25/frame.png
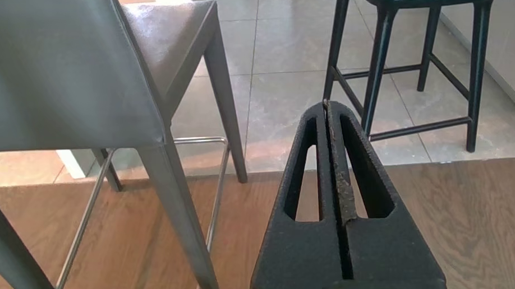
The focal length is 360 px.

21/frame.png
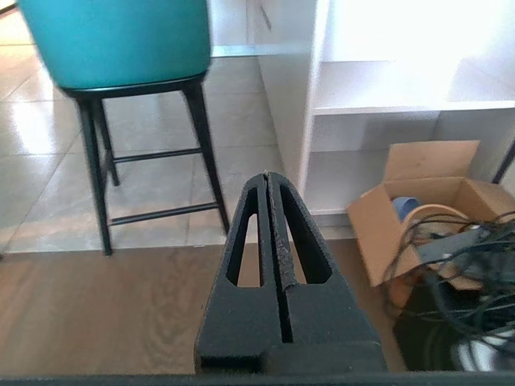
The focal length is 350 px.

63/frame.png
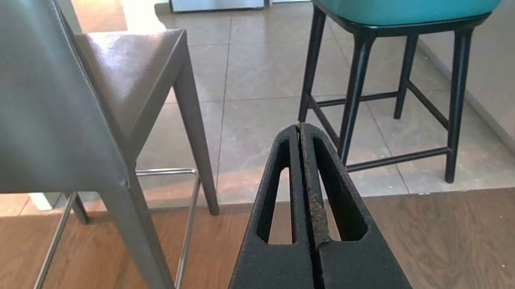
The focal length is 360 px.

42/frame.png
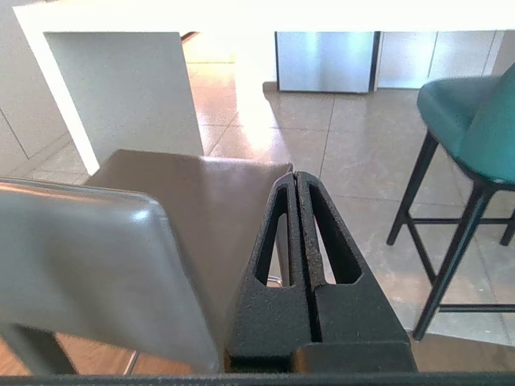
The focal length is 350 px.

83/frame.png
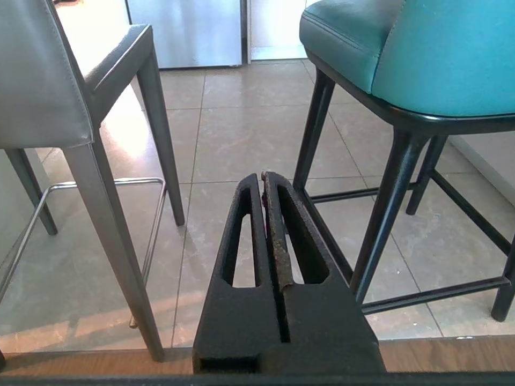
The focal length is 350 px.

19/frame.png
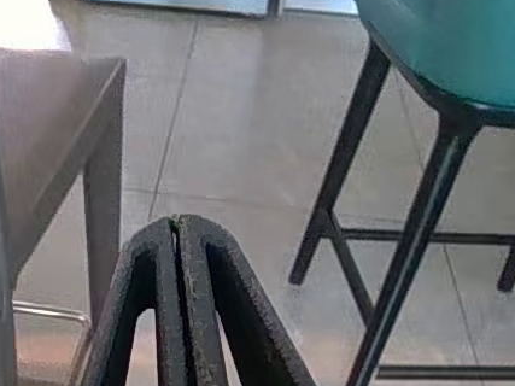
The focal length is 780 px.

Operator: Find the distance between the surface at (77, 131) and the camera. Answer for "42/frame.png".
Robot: 2.8 ft
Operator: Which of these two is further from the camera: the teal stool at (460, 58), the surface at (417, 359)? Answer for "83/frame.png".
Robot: The surface at (417, 359)
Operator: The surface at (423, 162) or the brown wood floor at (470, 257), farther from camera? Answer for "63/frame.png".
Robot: The surface at (423, 162)
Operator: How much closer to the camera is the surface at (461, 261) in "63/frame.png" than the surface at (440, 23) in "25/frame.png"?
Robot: 3.0 ft
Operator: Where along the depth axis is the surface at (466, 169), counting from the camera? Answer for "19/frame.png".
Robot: 6.5 ft
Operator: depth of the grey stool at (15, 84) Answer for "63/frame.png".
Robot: 1.2 ft
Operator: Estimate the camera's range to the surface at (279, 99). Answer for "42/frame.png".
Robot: 7.9 ft
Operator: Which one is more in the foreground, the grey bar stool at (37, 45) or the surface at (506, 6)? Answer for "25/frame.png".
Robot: The grey bar stool at (37, 45)
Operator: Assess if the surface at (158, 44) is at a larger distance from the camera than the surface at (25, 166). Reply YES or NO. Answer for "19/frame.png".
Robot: YES
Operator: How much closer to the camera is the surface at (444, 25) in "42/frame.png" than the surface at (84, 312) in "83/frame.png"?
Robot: 1.0 ft
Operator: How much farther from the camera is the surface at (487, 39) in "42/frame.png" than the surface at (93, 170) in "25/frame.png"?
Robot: 2.5 ft
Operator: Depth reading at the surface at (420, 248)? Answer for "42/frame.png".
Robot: 3.3 ft
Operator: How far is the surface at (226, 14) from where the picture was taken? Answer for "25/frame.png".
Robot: 7.1 ft
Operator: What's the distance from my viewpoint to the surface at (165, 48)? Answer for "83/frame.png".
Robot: 6.5 ft
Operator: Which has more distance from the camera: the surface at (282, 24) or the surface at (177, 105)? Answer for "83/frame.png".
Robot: The surface at (282, 24)
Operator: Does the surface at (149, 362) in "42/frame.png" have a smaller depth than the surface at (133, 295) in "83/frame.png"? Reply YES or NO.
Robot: NO
